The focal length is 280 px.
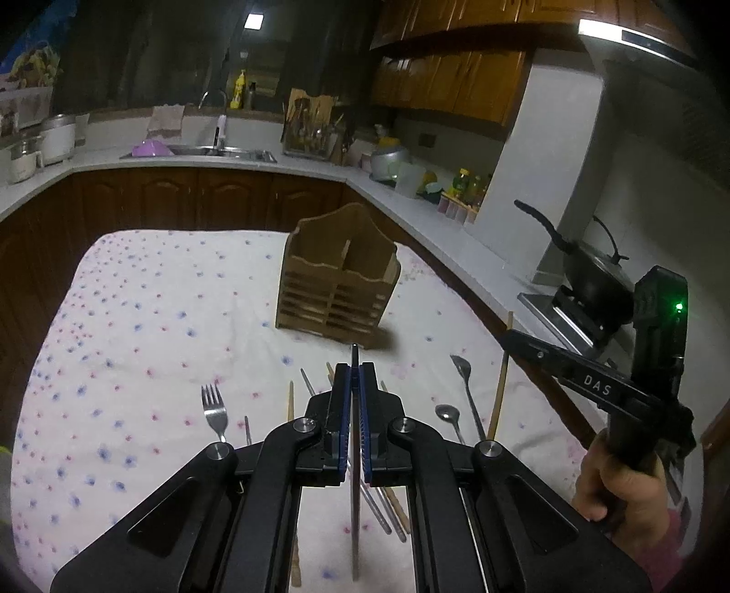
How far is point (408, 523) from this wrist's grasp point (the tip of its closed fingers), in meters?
0.209

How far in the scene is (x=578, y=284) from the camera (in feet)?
1.829

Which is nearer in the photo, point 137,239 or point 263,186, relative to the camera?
point 137,239

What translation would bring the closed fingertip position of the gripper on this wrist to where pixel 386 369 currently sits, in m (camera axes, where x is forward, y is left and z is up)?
(0.259, -0.050, -0.064)

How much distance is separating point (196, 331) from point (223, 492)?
0.339 m

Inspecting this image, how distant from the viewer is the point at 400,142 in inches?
70.69

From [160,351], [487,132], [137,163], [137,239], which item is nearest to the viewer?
[160,351]

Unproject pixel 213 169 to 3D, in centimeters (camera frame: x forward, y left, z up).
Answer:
(105.2, 61.6, 58.0)

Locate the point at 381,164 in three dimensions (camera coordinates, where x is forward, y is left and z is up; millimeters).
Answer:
(1334, -155, 695)

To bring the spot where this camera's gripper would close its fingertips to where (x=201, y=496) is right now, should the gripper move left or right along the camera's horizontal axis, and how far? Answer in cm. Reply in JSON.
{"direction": "left", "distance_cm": 3.3}

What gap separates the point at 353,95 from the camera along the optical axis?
162.0 cm

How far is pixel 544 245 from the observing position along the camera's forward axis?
730 millimetres

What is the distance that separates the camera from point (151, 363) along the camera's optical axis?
271 millimetres

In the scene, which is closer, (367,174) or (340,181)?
(340,181)

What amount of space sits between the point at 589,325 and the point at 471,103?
3.113 feet

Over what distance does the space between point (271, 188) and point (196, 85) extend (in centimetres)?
104.3

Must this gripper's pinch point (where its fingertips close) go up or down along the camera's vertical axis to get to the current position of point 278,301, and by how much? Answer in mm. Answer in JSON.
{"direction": "up", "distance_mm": 33}

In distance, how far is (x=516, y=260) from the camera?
0.838 meters

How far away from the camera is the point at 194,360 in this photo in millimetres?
300

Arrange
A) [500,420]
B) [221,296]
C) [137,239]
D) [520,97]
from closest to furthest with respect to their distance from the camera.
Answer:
1. [500,420]
2. [221,296]
3. [137,239]
4. [520,97]

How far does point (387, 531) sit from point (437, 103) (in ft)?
4.873

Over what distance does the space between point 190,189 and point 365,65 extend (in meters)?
1.505

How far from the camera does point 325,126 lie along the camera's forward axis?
1441mm

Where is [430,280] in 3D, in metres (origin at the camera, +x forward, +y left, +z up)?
(0.654, -0.189, 0.045)

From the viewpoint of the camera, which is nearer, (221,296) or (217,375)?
(217,375)

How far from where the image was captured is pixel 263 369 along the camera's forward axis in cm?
32.7

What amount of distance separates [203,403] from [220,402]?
19 mm
